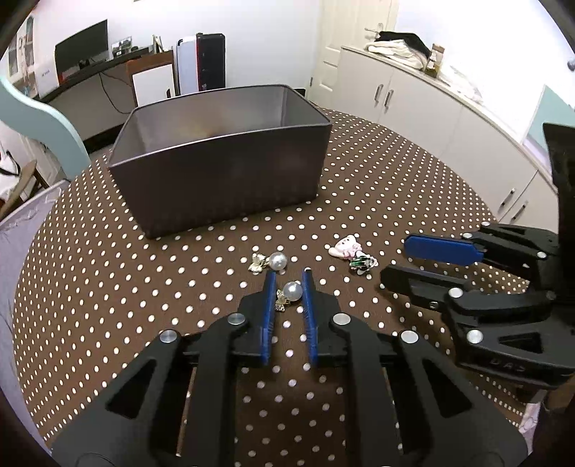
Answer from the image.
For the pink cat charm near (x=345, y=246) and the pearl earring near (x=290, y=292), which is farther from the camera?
My answer is the pink cat charm.

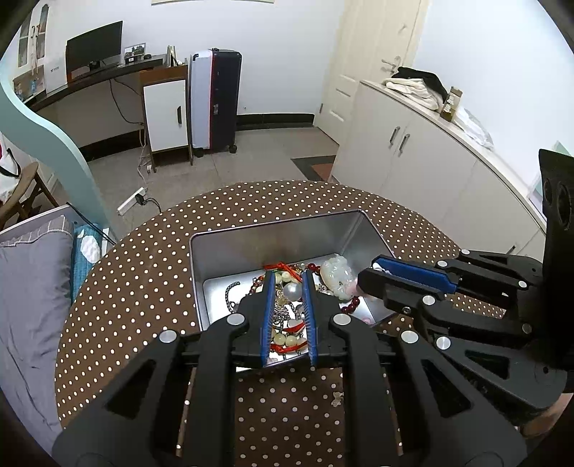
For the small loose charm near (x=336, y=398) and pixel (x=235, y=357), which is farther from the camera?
My answer is the small loose charm near (x=336, y=398).

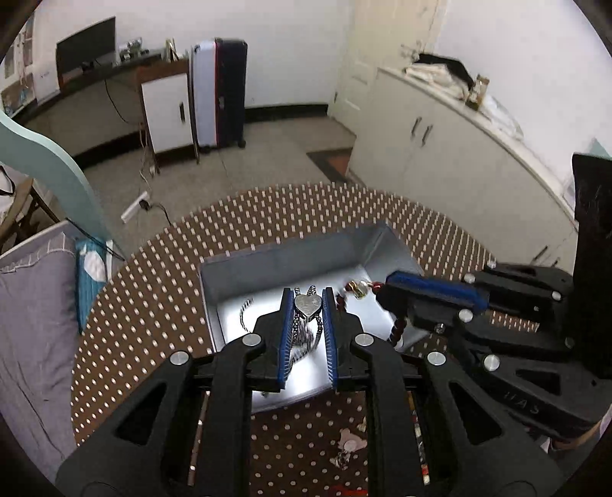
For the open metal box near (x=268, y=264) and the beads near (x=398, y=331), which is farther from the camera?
My answer is the open metal box.

